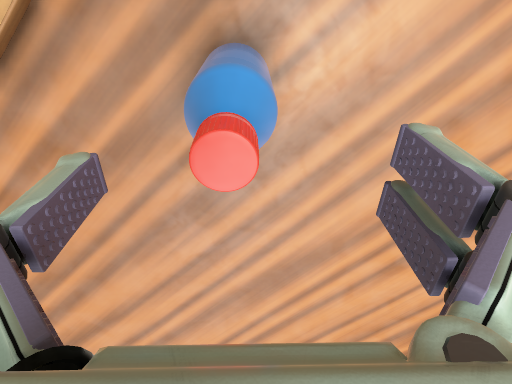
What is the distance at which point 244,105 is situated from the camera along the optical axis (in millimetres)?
160

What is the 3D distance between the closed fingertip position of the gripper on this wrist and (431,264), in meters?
0.076

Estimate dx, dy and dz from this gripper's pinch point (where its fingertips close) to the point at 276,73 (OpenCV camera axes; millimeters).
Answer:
(22, -97, 141)

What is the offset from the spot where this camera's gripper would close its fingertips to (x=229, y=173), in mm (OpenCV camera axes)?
(-8, 0, 10)

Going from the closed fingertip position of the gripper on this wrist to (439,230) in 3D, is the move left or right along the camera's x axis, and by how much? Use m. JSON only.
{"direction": "right", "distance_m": 0.066}

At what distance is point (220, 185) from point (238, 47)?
0.455 ft

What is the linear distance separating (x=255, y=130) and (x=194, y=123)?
0.114ft

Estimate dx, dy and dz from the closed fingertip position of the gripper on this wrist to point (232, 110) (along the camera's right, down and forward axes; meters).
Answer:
(-0.008, -0.033, 0.024)

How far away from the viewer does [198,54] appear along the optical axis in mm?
261

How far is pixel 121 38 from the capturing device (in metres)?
0.253

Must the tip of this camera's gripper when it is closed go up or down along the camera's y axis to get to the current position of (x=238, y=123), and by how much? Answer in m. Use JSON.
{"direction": "up", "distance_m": 0.023}

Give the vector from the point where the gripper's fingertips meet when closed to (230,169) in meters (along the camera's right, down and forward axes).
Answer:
(-0.008, -0.002, 0.009)

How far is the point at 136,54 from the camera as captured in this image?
10.23 inches

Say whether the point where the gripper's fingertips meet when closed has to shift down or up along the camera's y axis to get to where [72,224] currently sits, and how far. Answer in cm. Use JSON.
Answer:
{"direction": "down", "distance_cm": 2.0}

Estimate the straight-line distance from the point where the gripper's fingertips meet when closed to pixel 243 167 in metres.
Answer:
0.009

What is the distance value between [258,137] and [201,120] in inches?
1.25

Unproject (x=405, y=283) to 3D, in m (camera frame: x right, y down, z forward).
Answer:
(0.210, 0.129, 0.428)

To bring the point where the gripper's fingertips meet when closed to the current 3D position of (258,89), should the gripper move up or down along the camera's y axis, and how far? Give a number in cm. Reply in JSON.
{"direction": "up", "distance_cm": 5.0}

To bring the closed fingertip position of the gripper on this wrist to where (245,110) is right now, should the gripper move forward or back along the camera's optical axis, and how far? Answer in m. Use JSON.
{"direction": "forward", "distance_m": 0.028}

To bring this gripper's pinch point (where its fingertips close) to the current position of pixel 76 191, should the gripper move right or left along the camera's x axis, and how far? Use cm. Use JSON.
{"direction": "left", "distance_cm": 6.0}
